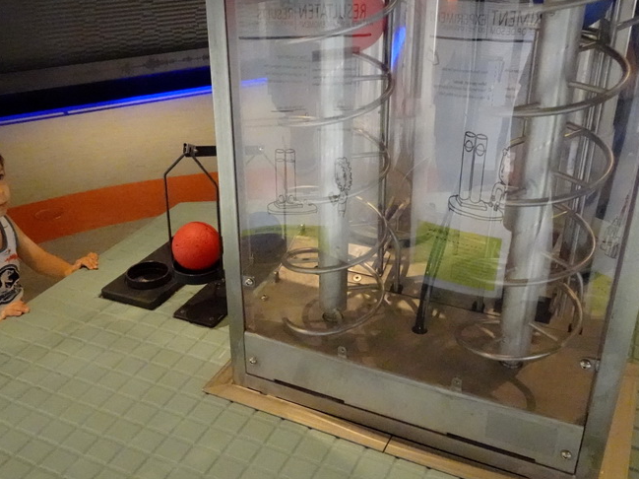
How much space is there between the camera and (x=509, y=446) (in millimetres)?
646

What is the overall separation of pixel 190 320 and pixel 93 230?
111 cm

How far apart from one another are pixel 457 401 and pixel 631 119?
28 centimetres

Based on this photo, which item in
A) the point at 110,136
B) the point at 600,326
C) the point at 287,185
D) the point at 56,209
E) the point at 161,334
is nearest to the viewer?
the point at 600,326

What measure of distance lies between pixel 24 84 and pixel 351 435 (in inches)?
109

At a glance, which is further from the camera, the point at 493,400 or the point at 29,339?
the point at 29,339

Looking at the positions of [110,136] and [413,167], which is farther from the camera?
[110,136]

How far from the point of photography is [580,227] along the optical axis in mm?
659

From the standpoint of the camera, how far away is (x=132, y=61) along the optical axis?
10.5 feet

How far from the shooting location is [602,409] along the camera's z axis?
60 centimetres

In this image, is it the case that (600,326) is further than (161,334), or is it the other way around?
(161,334)

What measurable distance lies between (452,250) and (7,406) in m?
0.49

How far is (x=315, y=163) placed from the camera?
70 centimetres

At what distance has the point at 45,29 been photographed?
119 inches

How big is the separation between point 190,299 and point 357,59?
0.41 metres

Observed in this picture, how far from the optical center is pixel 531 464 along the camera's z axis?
643mm

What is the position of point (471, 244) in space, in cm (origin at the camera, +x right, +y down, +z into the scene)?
(14, 1, 68)

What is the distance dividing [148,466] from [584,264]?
425 millimetres

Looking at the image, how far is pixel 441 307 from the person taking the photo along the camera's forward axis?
74 cm

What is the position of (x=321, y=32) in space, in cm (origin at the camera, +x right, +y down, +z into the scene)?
(0, -18, 63)

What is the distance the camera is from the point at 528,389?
0.64m

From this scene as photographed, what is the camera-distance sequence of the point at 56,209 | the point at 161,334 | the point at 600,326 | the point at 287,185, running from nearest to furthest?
the point at 600,326 < the point at 287,185 < the point at 161,334 < the point at 56,209

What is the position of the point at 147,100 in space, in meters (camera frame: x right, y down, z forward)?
(-0.79, -0.64, 3.21)
